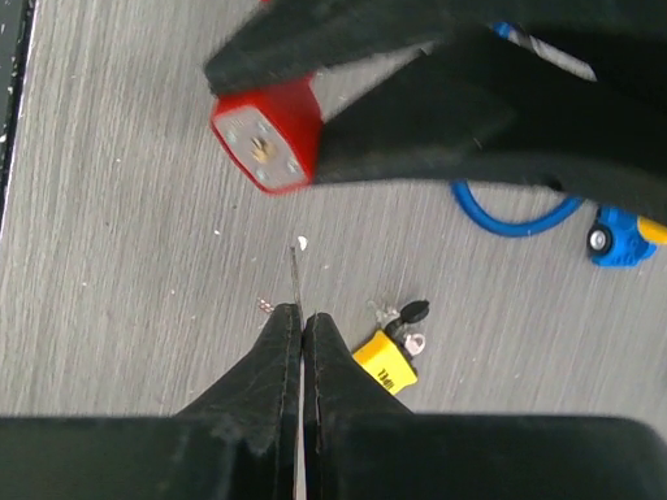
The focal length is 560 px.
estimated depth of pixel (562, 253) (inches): 20.3
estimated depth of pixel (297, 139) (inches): 6.3
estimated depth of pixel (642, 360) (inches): 23.6
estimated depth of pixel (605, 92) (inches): 5.5
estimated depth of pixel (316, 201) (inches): 15.9
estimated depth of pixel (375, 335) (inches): 17.7
